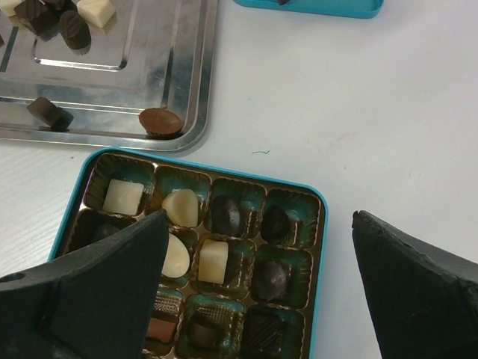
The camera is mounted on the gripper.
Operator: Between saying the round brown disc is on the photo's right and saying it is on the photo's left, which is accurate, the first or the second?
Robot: The second.
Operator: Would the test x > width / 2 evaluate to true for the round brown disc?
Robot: No.
